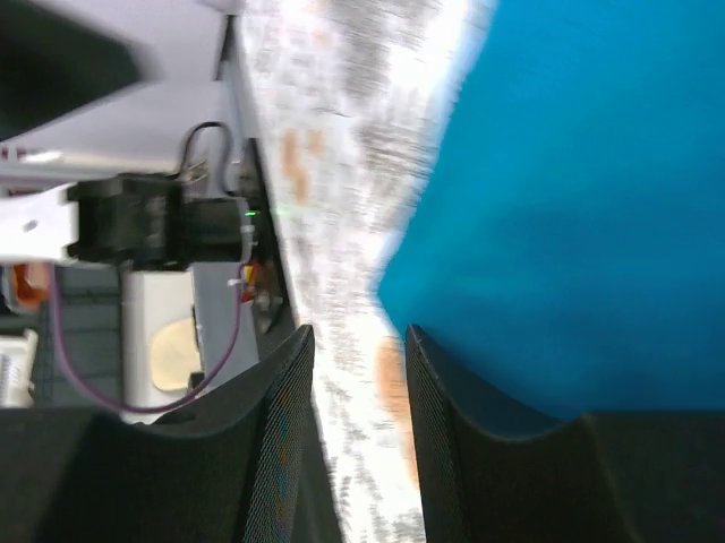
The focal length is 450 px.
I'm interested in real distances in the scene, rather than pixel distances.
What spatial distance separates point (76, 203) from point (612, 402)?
0.38 m

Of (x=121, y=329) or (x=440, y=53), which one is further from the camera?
(x=121, y=329)

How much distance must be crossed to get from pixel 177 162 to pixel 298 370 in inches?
27.58

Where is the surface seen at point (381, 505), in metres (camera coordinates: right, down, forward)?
(0.010, 0.122, 0.236)

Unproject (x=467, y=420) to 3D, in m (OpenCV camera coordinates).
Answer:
(0.017, 0.023, 0.071)

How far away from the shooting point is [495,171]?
12.2cm

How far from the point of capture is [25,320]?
1.93 m

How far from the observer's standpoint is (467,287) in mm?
133

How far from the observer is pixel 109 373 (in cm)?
206.9

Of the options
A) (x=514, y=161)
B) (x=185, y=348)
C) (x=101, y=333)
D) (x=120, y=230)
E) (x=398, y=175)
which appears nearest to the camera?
(x=514, y=161)

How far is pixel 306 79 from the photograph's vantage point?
1.062ft

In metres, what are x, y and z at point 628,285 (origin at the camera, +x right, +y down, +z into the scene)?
(0.057, 0.002, 0.094)

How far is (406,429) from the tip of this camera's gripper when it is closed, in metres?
0.09

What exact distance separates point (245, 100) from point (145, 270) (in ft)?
0.77

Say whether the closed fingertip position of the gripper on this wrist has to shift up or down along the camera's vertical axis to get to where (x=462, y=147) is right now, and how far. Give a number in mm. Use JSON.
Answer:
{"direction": "up", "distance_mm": 58}

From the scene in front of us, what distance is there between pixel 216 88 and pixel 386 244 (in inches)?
19.97

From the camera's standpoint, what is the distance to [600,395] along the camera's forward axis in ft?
0.33

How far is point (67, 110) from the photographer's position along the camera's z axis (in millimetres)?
167

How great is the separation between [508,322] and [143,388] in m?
2.35

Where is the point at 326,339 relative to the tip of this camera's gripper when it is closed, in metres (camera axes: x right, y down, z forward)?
(-0.023, 0.023, 0.148)

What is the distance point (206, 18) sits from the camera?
525 mm

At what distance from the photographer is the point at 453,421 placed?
73 mm

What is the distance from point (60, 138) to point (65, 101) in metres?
0.57

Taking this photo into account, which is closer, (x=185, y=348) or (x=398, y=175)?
(x=398, y=175)

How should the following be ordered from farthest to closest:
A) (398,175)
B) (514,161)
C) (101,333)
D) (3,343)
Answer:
1. (101,333)
2. (3,343)
3. (398,175)
4. (514,161)

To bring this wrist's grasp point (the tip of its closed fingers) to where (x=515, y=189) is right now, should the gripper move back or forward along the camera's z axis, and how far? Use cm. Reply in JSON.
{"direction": "back", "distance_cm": 3.4}

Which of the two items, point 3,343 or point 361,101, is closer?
point 361,101
